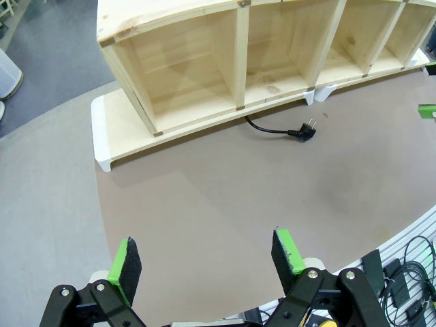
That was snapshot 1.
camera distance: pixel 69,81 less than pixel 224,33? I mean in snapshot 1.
no
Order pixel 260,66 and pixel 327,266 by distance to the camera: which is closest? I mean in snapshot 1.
pixel 327,266
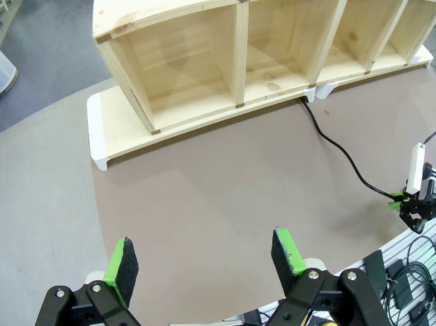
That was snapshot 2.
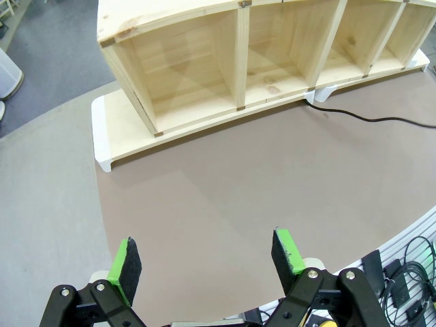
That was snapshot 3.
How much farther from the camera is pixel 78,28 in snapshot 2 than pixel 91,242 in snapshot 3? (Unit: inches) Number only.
29.3
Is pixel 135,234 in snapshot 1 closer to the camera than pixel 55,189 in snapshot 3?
yes
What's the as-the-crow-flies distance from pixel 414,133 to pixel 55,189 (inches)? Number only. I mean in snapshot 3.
76.1
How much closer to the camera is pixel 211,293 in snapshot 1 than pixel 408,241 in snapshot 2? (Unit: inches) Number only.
5.0
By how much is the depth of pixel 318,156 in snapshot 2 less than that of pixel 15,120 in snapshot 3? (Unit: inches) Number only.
46.5
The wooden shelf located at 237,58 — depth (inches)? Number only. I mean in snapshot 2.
16.1
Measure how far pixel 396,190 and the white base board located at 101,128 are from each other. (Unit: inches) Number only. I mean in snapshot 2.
28.8
